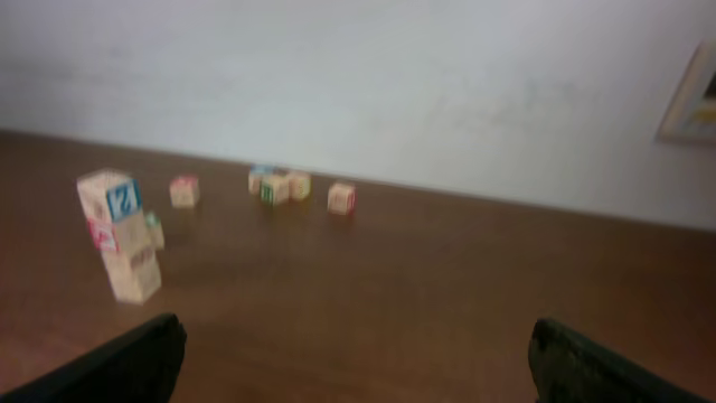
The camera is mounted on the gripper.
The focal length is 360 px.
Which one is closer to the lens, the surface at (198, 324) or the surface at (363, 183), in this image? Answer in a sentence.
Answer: That would be the surface at (198, 324).
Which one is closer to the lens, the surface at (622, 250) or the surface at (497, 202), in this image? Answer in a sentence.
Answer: That would be the surface at (622, 250).
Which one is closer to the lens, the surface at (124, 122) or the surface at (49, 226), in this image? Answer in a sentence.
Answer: That would be the surface at (49, 226).
